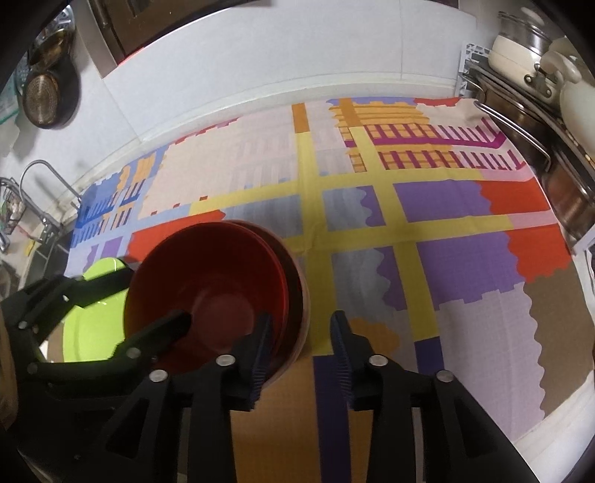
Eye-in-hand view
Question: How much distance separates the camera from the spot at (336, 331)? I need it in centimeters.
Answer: About 10.1 centimeters.

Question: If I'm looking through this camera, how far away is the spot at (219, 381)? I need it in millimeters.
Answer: About 65 millimeters.

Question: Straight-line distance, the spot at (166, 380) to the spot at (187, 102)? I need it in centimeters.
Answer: About 47.6 centimeters.

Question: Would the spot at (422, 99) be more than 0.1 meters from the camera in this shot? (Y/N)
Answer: Y.

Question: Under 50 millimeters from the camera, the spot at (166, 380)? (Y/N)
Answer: N.

